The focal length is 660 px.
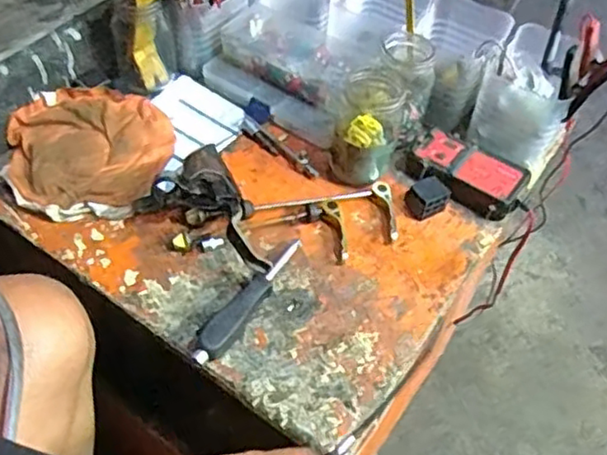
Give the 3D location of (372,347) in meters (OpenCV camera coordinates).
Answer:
(0.056, 0.098, 0.543)

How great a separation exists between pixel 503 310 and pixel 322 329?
68.2cm

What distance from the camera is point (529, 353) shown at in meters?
1.098

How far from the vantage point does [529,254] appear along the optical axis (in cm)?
123.5

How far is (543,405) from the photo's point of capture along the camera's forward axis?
104.3 cm

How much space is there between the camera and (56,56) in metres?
0.663

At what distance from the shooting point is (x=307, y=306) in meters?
0.564

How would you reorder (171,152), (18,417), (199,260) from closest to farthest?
(18,417), (199,260), (171,152)

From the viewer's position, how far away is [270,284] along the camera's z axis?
55.9 centimetres

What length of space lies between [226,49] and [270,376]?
37.8cm

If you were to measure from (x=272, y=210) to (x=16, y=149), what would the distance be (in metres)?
0.269

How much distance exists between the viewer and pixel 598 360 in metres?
1.099

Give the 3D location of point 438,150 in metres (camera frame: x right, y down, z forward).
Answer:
(0.132, -0.076, 0.658)

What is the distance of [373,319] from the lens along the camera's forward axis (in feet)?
1.840

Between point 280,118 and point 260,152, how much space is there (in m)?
0.050

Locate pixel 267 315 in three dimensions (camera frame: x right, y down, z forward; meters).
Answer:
(-0.030, 0.074, 0.554)

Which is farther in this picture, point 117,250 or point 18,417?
point 117,250

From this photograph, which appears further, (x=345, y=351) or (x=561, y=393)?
(x=561, y=393)

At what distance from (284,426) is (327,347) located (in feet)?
0.248

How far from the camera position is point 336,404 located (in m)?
0.509

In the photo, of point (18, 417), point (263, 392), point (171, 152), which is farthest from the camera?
point (171, 152)

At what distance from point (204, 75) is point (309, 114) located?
13.2cm
